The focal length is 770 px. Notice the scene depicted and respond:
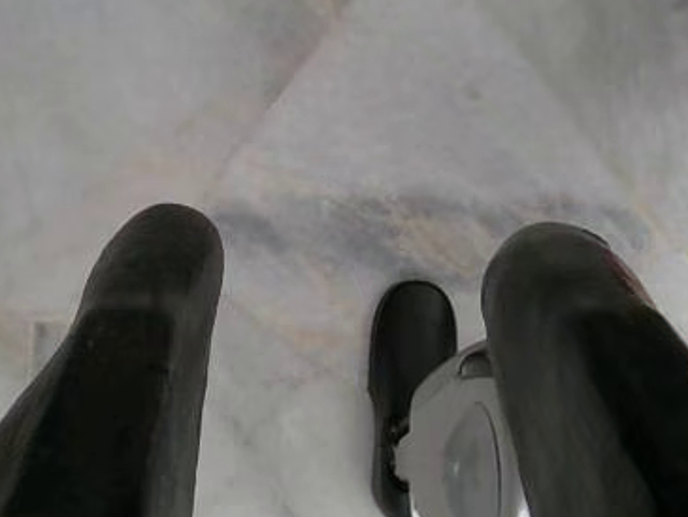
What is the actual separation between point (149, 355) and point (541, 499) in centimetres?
4.9

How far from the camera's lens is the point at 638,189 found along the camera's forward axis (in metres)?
0.665

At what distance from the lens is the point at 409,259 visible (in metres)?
0.657

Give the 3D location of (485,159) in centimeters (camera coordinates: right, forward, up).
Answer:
(11.9, 66.1, 8.4)

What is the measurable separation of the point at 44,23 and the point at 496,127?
406mm

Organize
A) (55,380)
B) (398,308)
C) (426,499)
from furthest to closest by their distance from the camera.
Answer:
1. (398,308)
2. (426,499)
3. (55,380)

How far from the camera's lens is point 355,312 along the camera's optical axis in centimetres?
65.5

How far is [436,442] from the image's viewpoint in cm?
37.2

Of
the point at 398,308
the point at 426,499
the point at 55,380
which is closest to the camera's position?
the point at 55,380

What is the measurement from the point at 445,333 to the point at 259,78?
0.268m

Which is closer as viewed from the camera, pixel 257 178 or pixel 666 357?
pixel 666 357

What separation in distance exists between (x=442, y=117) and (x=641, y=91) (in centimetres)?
17.2

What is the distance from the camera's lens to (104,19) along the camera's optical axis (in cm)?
65.9

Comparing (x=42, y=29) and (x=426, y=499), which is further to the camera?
(x=42, y=29)

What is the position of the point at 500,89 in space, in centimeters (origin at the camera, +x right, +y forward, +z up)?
(13.3, 66.2, 14.4)

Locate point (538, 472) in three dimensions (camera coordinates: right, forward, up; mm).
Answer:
(22, 89, -24)

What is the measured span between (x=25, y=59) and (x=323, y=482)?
0.448 metres

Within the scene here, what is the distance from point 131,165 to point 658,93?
45.7 centimetres

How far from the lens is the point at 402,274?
656 millimetres

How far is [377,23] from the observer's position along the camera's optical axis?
66.1 cm

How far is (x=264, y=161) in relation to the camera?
0.657m

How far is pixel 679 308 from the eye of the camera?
2.181ft

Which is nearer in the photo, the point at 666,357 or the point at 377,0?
the point at 666,357
